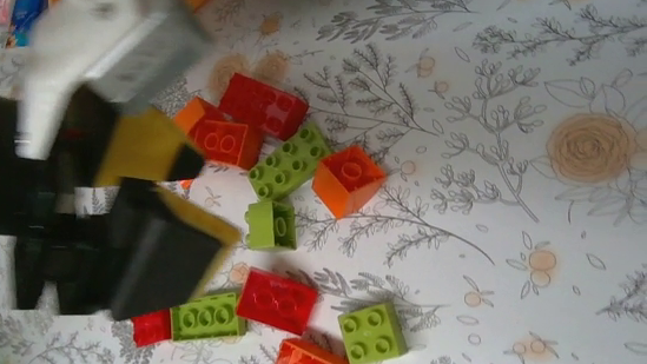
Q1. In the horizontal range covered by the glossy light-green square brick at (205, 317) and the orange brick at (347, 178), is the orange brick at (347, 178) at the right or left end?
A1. right

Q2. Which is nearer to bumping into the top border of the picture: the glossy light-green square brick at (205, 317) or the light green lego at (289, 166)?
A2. the light green lego

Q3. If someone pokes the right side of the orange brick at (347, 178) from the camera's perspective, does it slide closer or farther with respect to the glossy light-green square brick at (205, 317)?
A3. closer

